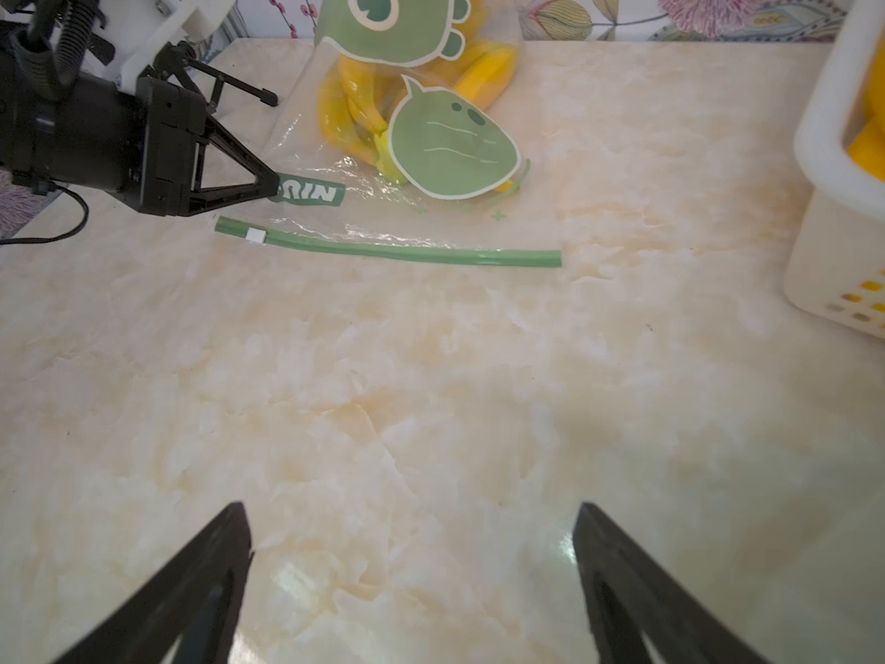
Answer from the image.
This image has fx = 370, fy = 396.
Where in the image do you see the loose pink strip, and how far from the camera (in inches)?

I can't answer that: there isn't a loose pink strip in the photo.

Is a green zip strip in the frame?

Yes

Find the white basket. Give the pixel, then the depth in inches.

(828, 145), 5.9 in

